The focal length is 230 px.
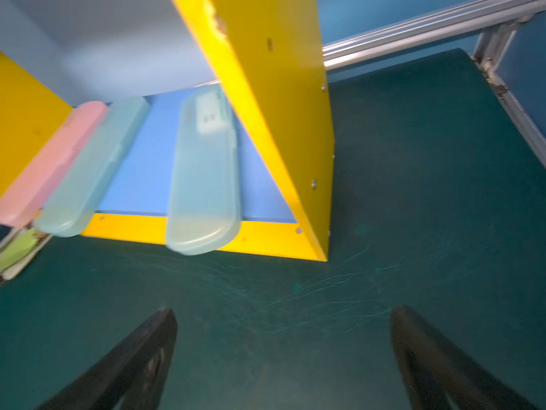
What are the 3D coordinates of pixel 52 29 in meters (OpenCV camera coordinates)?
(-0.411, -0.305, 0.420)

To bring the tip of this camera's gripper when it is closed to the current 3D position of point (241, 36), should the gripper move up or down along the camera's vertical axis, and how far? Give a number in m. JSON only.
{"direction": "up", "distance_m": 0.106}

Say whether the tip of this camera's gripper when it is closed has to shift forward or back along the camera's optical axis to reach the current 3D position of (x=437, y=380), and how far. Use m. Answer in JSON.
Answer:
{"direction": "back", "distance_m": 0.024}

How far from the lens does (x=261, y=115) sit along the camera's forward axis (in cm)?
10.6

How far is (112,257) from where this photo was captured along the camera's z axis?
450mm

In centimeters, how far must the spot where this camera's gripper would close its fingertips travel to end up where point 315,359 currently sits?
23.3

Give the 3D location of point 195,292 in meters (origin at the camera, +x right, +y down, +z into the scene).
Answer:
(-0.120, 0.126, 0.368)

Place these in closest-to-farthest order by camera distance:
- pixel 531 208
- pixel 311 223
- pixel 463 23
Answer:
pixel 311 223
pixel 531 208
pixel 463 23

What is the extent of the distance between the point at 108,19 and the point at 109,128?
0.697ft

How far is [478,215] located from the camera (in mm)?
295

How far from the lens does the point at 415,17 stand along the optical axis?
0.353 metres

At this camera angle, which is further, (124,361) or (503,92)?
(503,92)

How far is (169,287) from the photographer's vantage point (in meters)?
0.386

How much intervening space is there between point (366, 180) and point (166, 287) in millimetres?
362

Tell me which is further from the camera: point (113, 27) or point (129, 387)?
point (113, 27)

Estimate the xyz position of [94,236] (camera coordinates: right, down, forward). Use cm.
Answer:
(-36.7, 5.9, 48.5)

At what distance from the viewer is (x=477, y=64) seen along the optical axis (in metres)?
0.386

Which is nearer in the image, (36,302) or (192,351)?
(192,351)

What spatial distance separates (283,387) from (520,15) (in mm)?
587

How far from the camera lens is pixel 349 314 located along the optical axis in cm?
29.5

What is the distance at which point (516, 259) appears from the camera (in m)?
0.267

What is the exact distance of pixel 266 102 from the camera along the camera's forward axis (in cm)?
11.0

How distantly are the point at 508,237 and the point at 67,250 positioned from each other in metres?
0.753

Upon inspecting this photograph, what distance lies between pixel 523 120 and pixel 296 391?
0.493 meters

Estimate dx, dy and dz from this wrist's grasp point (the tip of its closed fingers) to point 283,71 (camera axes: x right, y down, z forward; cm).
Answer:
(-0.1, -11.9, 3.5)

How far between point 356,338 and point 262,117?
278 mm

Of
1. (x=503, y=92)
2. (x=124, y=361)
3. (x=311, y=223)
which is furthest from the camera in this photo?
(x=503, y=92)
